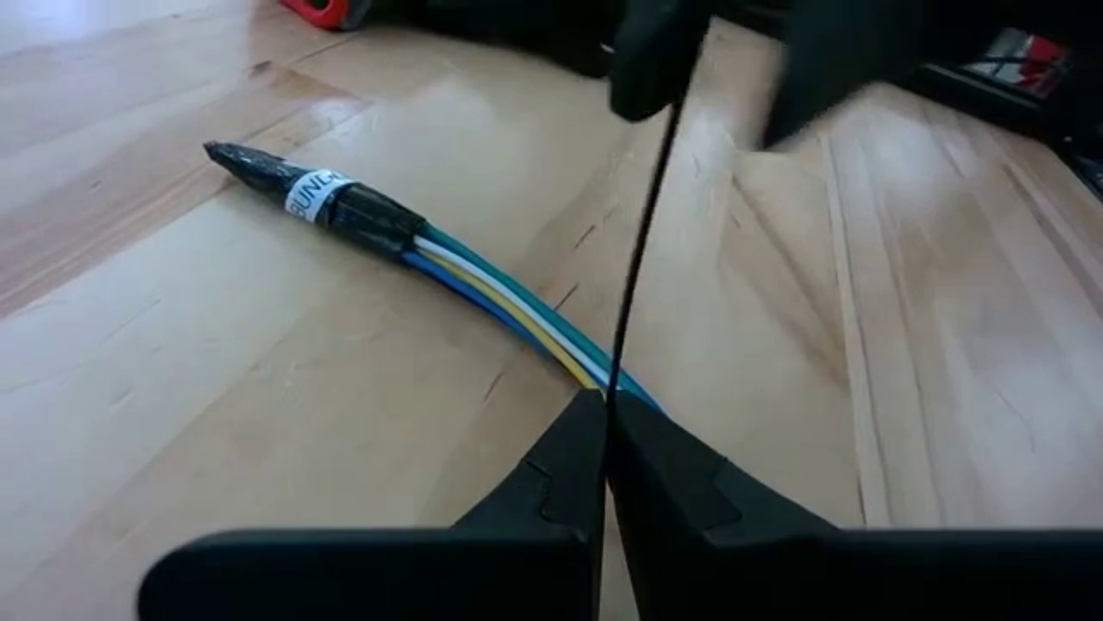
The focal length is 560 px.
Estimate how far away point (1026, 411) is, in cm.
17.7
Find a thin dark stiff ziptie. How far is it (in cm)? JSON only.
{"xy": [610, 407], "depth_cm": 9.7}
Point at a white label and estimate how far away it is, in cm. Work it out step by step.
Position in the image: (307, 195)
Edges: (292, 213), (335, 172)
Size in pixels = sqrt((335 - 292)**2 + (213 - 172)**2) = 59 px
True size ~ 1.5 cm
Distance from the camera = focal length * true size / size in pixels = 560 * 1.5 / 59 = 14.2 cm
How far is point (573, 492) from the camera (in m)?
0.065
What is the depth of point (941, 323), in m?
0.201
